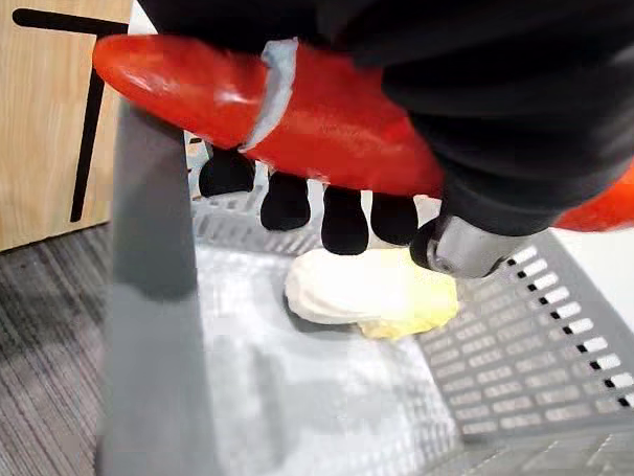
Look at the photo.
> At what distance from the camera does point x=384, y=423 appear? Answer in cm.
29.6 cm
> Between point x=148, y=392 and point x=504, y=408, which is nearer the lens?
Point x=148, y=392
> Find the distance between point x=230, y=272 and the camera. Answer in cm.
31.1 cm
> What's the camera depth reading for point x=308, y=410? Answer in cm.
27.4 cm
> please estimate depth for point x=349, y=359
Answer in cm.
31.5 cm
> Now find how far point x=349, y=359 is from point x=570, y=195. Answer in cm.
28.6 cm
